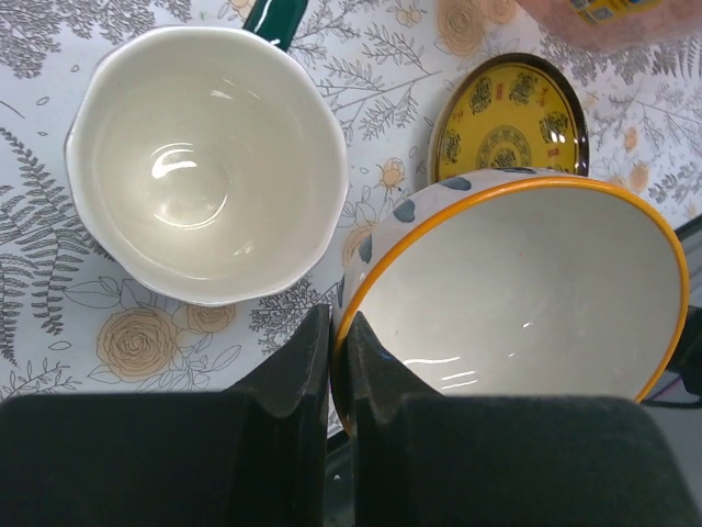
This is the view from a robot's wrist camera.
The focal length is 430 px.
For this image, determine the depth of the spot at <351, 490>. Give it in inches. It's about 12.1 in away.
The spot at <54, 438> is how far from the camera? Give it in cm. About 3.1 cm from the camera.
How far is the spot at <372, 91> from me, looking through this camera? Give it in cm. Its depth is about 27.0 cm.
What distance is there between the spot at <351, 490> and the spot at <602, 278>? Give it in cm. They're about 23.7 cm apart.
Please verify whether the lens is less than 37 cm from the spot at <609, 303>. yes
